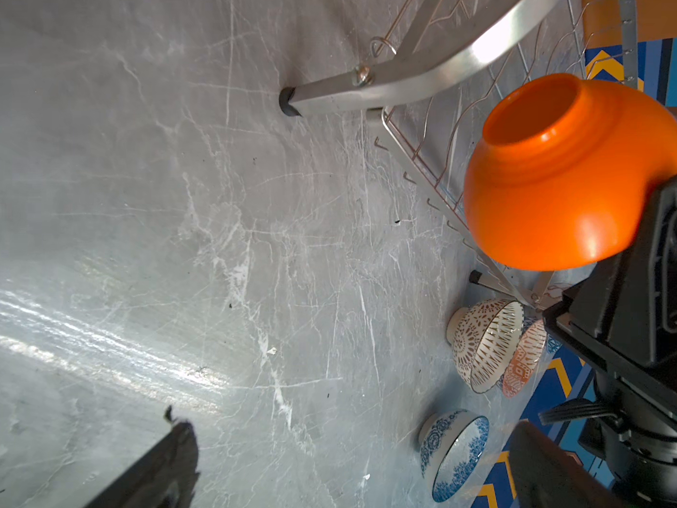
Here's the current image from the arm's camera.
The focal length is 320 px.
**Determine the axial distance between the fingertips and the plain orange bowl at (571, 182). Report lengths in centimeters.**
9

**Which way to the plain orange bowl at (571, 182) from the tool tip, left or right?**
right

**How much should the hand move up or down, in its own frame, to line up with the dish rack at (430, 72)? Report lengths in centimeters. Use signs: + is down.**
-9

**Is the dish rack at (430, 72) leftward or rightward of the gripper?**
right

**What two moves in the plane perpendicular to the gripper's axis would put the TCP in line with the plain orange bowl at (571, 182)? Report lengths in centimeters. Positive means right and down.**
10, -5

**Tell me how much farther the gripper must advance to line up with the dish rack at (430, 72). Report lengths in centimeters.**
8

